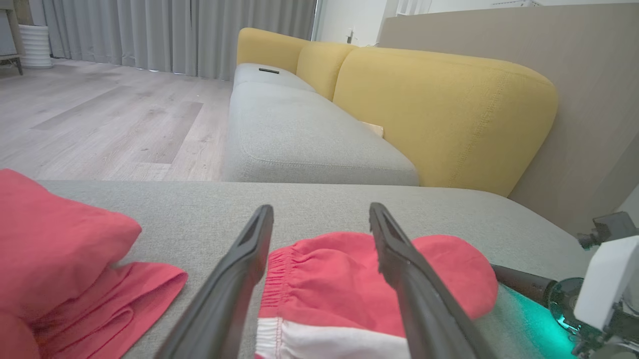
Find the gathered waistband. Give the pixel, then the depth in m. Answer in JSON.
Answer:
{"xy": [279, 279], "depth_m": 0.179}

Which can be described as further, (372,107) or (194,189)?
(372,107)

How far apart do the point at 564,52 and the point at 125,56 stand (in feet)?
12.72

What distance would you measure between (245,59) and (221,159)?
1.74m

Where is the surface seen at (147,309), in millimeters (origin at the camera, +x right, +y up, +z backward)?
(-132, -91, -182)

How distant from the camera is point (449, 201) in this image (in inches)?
19.35

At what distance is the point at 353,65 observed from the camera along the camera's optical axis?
1360mm

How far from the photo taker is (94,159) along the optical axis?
3.317 feet

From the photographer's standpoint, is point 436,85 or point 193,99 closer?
point 436,85

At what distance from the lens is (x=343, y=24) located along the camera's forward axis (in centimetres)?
224.7

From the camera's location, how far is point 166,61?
2933 millimetres

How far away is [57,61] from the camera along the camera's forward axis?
2407 millimetres

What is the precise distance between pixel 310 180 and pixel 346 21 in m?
2.19

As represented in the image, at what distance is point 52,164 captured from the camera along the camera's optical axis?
3.020 feet

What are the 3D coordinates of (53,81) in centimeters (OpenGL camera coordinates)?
(-214.5, 88.5, -183.4)

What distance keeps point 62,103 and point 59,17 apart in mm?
2019

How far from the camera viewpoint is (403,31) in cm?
144.4
